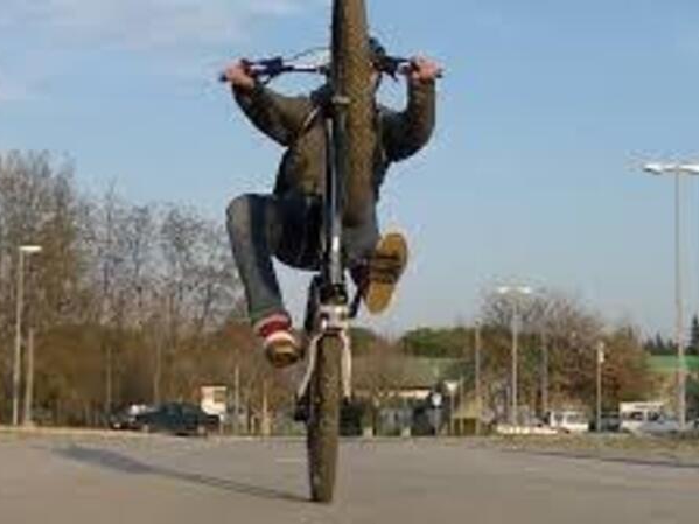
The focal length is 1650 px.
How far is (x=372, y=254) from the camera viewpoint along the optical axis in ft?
32.8

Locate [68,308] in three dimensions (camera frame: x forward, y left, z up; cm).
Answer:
(6808, 1161, -193)

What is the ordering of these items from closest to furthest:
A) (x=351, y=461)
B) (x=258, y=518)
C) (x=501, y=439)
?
(x=258, y=518) < (x=351, y=461) < (x=501, y=439)

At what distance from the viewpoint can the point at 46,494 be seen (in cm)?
966

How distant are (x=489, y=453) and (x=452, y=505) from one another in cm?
959

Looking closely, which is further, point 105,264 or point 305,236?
point 105,264

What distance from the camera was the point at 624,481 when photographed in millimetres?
11992

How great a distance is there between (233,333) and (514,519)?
6348 cm

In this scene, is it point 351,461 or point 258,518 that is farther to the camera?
point 351,461

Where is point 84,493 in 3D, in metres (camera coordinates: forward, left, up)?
(9.78, 1.57, -1.37)

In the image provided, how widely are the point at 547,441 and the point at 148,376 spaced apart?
38.7 meters

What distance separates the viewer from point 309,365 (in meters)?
9.76

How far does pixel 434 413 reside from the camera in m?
65.0

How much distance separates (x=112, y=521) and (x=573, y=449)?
60.7 ft

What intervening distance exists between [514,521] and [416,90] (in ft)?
9.71

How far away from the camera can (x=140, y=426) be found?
60502mm

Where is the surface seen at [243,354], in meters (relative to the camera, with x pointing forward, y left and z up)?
(71.73, 4.62, -4.01)

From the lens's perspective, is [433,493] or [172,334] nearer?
[433,493]

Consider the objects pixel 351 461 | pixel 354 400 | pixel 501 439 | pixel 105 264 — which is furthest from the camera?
pixel 105 264

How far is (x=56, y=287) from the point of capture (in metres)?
67.0

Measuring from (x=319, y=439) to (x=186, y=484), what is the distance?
136 centimetres

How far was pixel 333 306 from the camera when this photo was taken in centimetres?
975

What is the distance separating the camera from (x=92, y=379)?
70.2 metres
